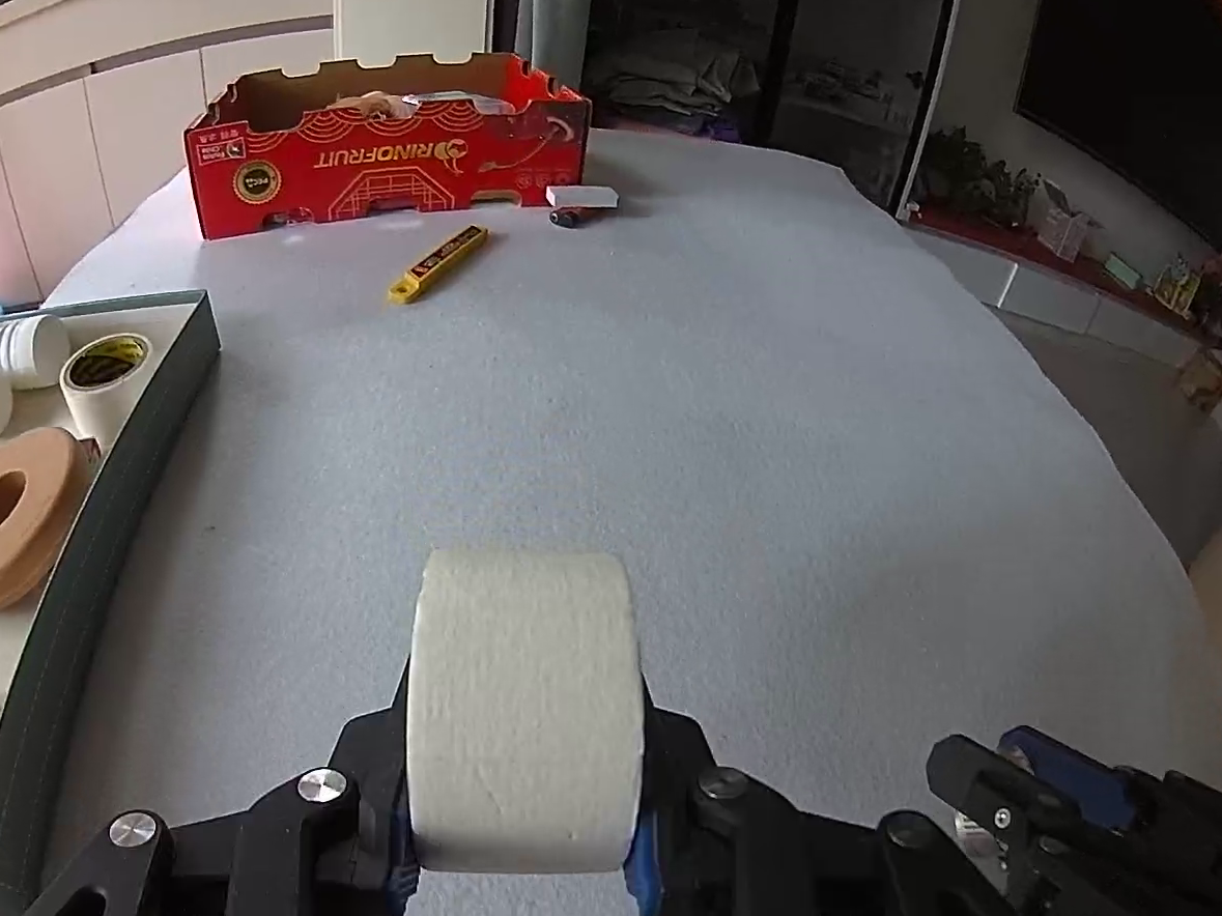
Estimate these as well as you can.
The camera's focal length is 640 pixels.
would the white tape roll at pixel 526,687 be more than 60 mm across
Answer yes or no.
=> no
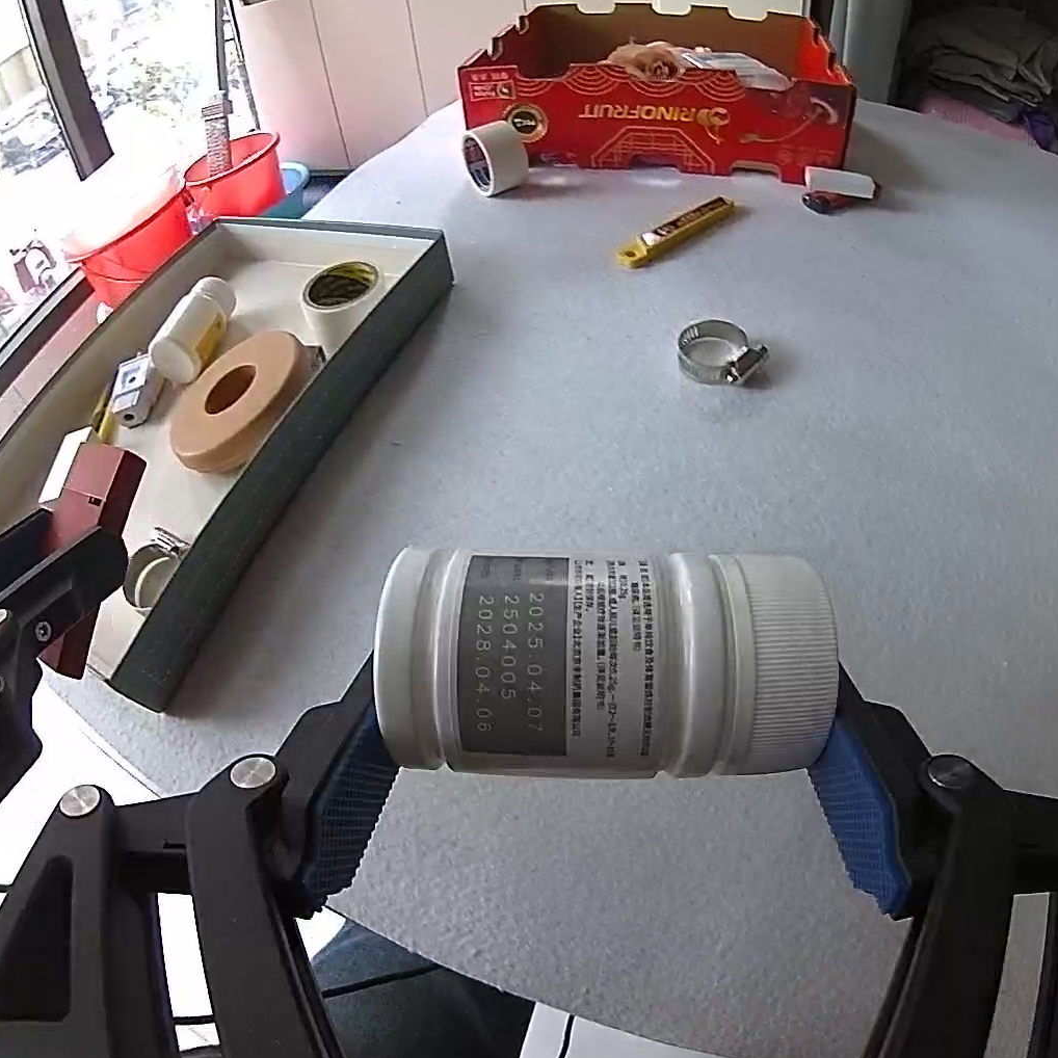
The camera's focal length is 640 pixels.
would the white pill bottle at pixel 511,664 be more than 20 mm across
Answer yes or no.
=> yes
